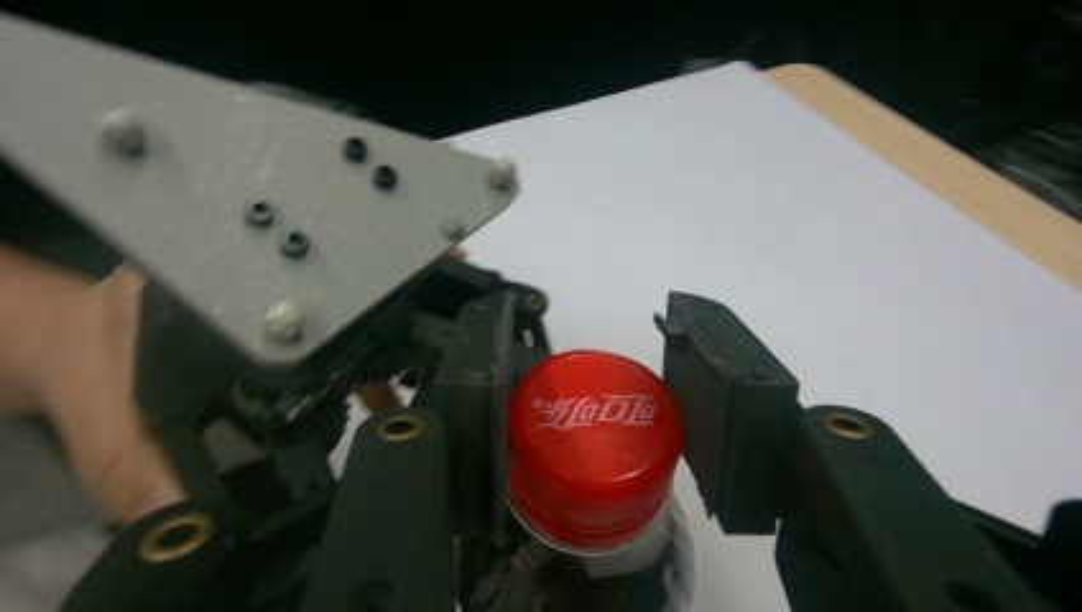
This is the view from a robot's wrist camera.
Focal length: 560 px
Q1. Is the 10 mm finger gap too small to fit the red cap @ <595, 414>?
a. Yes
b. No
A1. a

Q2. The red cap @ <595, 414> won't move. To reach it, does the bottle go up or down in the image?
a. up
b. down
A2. a

